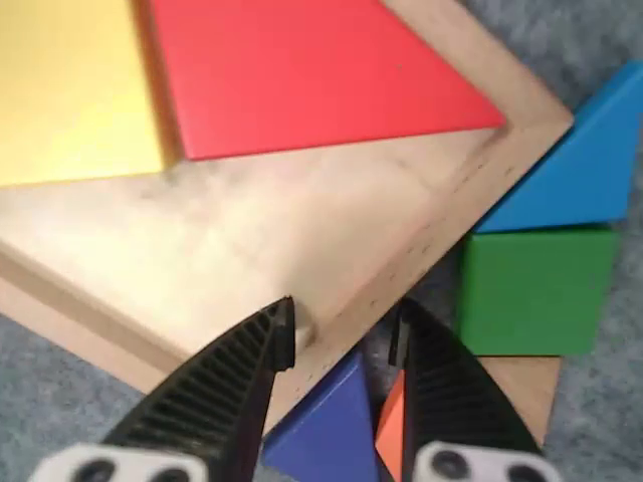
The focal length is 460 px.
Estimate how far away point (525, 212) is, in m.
0.11
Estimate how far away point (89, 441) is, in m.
0.15
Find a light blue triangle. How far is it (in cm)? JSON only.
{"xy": [579, 185], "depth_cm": 10.3}
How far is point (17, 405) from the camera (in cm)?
14.3
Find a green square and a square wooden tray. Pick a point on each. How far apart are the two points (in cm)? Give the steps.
Green square: at (534, 285), depth ≈ 11.3 cm
Square wooden tray: at (131, 270), depth ≈ 12.1 cm
Difference across the image ≈ 10.3 cm
Depth difference = 12.1 - 11.3 = 0.8 cm
Straight-line distance = √(difference across the image² + depth difference²) = √(10.3² + 0.8²) = 10.3 cm
